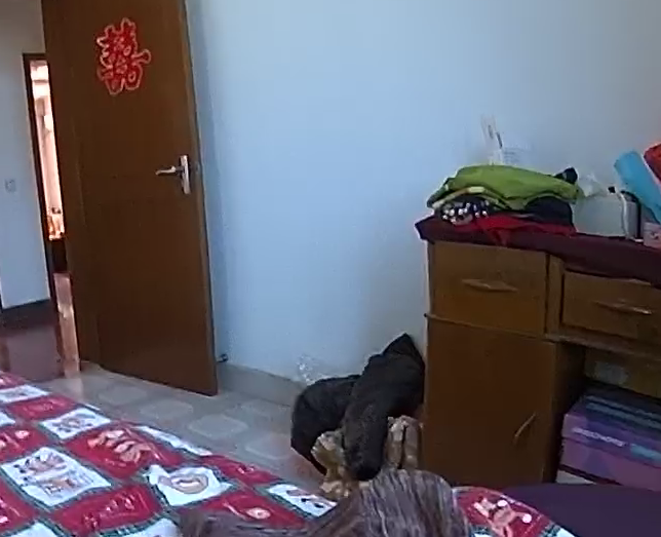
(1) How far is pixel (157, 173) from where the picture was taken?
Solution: The depth is 2653mm.
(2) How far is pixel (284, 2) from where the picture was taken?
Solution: The depth is 2221mm.
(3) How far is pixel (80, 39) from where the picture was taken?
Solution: The depth is 2793mm.
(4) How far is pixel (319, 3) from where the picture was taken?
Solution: The depth is 2135mm.
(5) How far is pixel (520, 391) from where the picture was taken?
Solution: The depth is 1341mm.
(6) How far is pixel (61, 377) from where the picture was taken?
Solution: The depth is 3054mm.
